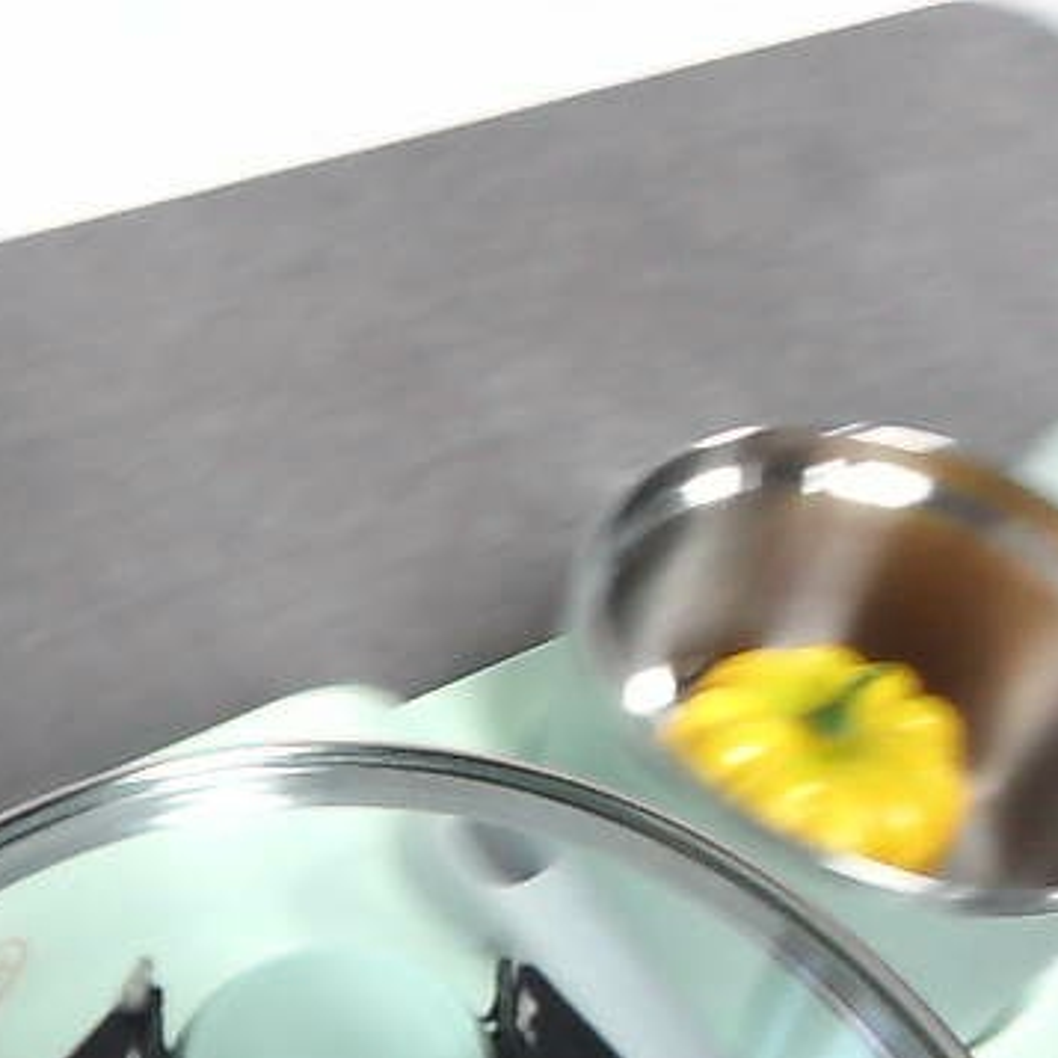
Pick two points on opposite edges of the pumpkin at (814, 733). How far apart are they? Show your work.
Real span ≈ 7.6 cm
Endpoints: (710, 671), (961, 822)
Span in pixels = √((961 − 710)² + (822 − 671)²) = 293 px
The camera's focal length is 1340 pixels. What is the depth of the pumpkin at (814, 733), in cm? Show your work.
Distance = focal length × real span ÷ span in pixels = 1340 × 7.6 ÷ 293 = 34.8 cm
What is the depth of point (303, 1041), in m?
0.112
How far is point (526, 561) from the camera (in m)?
0.546
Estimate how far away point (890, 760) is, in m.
0.355
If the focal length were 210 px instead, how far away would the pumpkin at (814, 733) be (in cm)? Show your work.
Distance = focal length × real span ÷ span in pixels = 210 × 7.6 ÷ 293 = 5.4 cm
